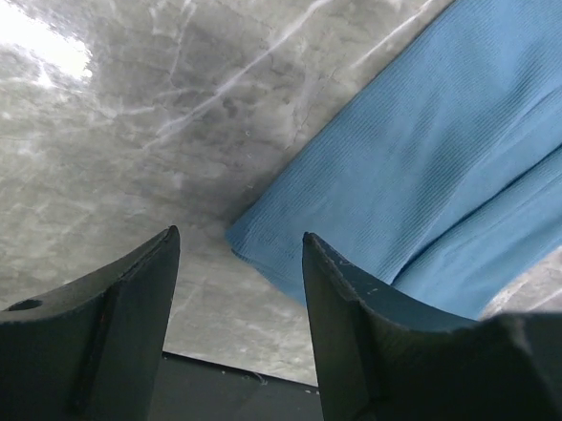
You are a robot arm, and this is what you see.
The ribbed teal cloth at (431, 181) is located 11.2 centimetres from the end effector's fingertips.
